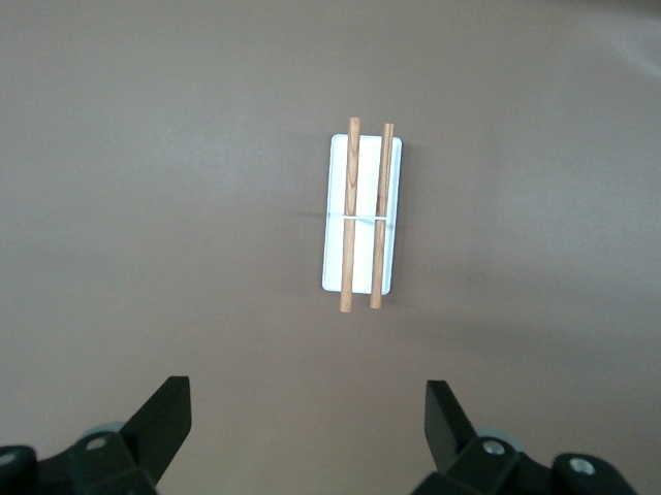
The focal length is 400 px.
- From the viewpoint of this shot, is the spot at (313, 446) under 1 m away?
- Yes.
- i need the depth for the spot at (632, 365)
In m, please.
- Approximately 0.624 m.
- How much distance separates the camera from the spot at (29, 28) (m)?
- Approximately 0.621 m.
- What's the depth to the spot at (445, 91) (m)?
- Approximately 0.598 m.
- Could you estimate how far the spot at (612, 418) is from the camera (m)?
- Approximately 0.635 m.
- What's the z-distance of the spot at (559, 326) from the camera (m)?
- Approximately 0.625 m.
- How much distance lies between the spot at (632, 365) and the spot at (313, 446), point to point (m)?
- Approximately 0.528 m.
